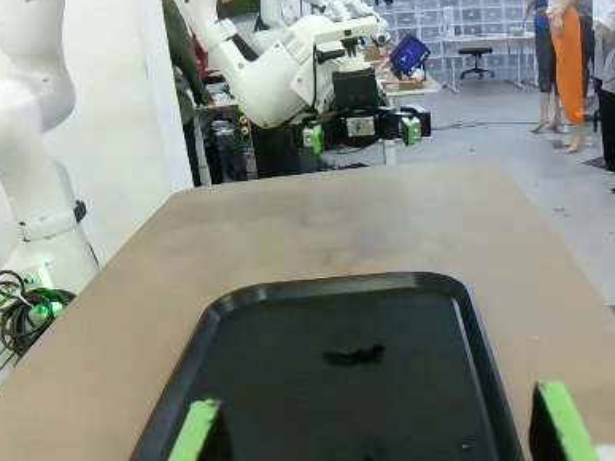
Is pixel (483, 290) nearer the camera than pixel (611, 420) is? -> no
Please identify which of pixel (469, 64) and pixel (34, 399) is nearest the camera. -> pixel (34, 399)
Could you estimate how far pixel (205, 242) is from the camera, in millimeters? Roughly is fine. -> 785 mm
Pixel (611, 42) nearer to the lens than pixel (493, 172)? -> no
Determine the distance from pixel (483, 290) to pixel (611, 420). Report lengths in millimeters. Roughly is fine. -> 221 mm
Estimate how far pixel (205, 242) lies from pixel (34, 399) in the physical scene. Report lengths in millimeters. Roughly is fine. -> 359 mm
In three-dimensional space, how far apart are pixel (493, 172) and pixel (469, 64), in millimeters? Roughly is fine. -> 5188 mm
